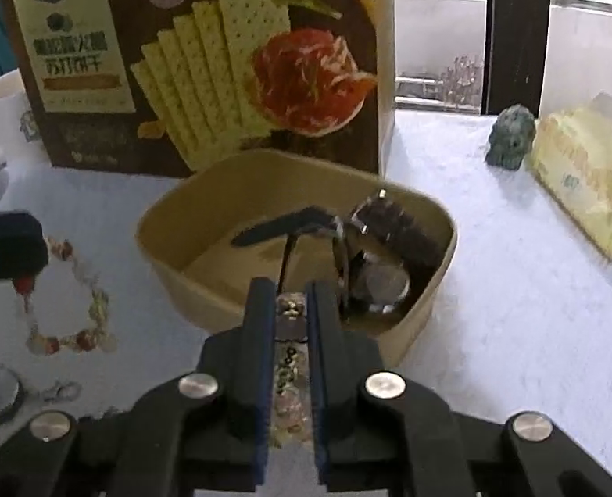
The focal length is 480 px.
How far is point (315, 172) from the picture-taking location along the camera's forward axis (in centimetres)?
29.5

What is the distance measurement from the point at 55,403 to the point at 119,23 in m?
0.263

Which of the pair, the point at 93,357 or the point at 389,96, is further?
the point at 389,96

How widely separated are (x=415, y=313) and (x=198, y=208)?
6.30 inches

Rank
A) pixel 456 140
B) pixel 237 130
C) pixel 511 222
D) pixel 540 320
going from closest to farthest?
pixel 540 320 < pixel 511 222 < pixel 237 130 < pixel 456 140

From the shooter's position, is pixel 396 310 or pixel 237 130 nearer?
pixel 396 310

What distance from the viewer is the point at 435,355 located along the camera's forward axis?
0.244 meters

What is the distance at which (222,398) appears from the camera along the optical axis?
3.15 inches

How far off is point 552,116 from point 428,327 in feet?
0.630

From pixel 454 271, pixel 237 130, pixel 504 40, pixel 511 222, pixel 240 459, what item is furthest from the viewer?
pixel 504 40

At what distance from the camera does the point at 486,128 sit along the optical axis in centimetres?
40.8

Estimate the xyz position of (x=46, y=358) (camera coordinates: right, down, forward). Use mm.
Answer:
(-156, 74, 259)

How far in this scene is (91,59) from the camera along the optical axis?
1.086 feet

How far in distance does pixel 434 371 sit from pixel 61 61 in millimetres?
360

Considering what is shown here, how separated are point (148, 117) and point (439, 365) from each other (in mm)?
282

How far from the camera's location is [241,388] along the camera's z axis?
81mm

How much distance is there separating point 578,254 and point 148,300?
27.9 cm

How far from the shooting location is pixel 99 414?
0.757ft

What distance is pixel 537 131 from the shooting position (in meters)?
0.327

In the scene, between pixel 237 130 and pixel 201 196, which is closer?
pixel 201 196

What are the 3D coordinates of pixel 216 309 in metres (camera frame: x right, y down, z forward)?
(-0.043, 0.030, 0.228)

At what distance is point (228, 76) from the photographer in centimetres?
31.6

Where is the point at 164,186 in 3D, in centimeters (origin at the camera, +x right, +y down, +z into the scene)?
(-11.9, -5.0, 38.8)
